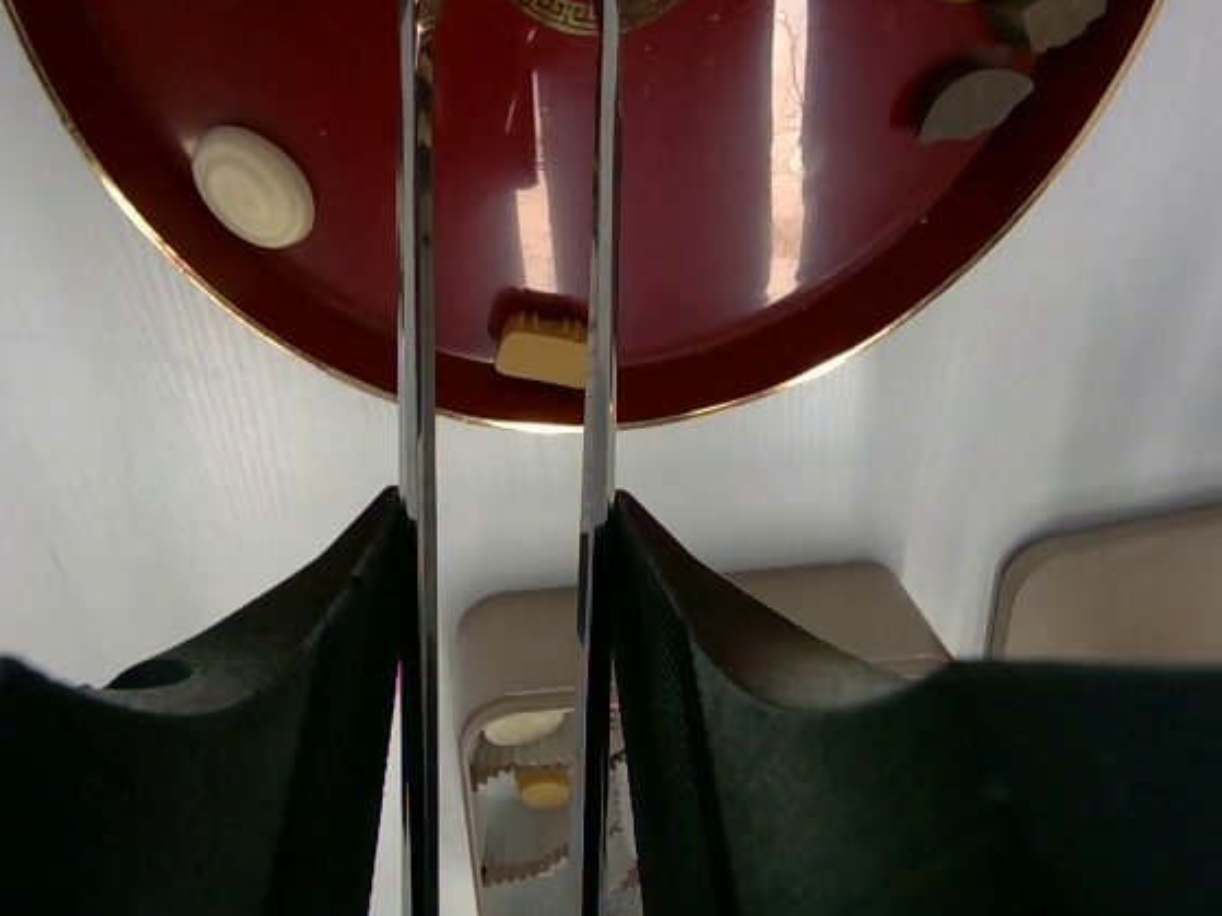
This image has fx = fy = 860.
Splitting the photo down the middle, which half would be safe to throw away if the cream disc is needed, left or right? Return JSON.
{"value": "right"}
Measured horizontally, which side edge of the photo is a shorter distance from the cream disc: right or left? Return JSON.
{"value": "left"}
